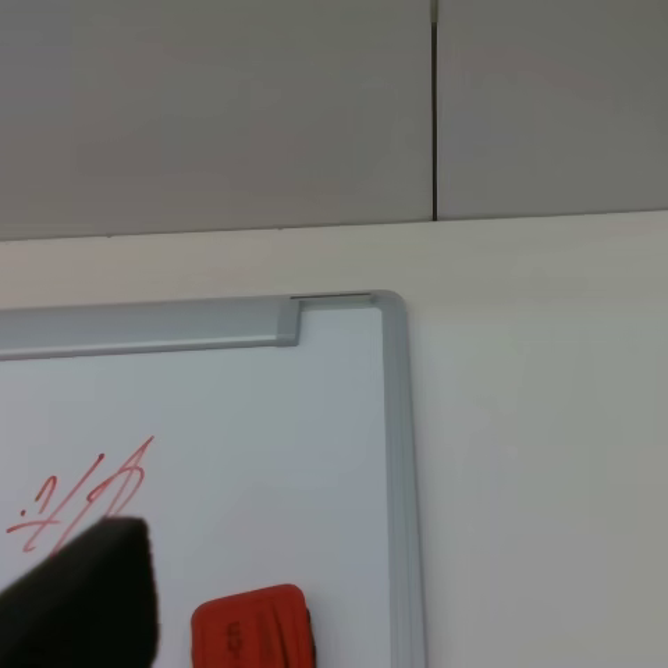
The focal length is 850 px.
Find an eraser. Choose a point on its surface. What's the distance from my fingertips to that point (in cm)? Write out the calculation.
Where the fingertips would meet: pixel (449, 546), depth: about 12.0 cm
Eraser: pixel (253, 629), depth: about 39.9 cm
Forward = object depth - fingertip depth = 39.9 - 12.0 = 27.9 cm
Right of the fingertips: about -8.6 cm
Down from the fingertips: about 10.8 cm
Distance = sqrt(forward^2 + right^2 + down^2) = sqrt(27.9^2 + (-8.6)^2 + 10.8^2) = 31.1 cm
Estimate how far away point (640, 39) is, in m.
0.548
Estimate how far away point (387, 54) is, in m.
0.542
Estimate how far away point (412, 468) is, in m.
0.496
